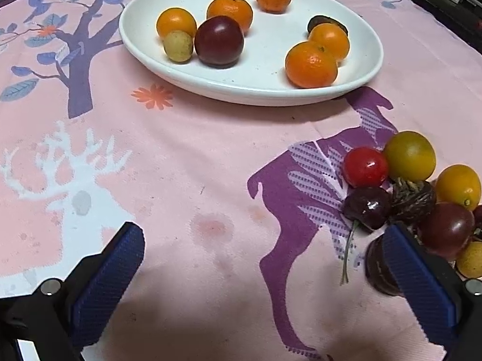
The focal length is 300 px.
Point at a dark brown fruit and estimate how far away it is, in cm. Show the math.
Pixel: (220, 35)
Edge pixels: (194, 40), (244, 40)
Span in the image = 244 - 194 = 50 px
True span ≈ 4.0 cm
Distance from the camera = focal length · true span / span in the image = 300 · 4.0 / 50 = 24.0 cm
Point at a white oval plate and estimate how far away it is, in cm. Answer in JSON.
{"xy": [249, 76], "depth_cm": 24.0}
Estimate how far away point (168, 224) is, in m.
0.153
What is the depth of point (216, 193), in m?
0.170
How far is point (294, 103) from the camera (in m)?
0.201
